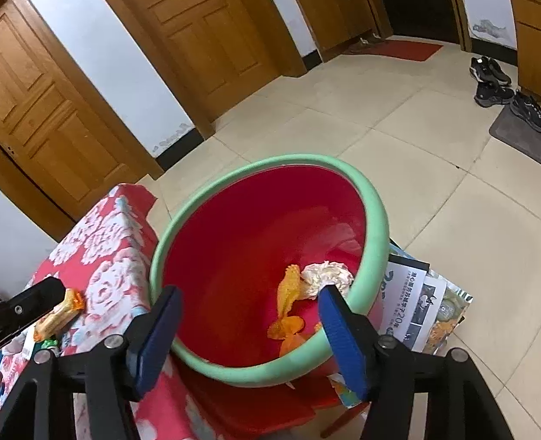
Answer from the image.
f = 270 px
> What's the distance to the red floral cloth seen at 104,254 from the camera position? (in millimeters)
about 297mm
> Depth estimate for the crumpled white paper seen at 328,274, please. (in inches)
about 16.2in
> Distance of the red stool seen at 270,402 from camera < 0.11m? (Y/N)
N
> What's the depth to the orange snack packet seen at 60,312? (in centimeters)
about 22.1cm
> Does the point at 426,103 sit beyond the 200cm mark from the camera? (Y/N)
N
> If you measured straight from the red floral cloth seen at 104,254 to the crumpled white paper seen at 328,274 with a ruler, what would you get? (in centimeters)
about 33.1cm
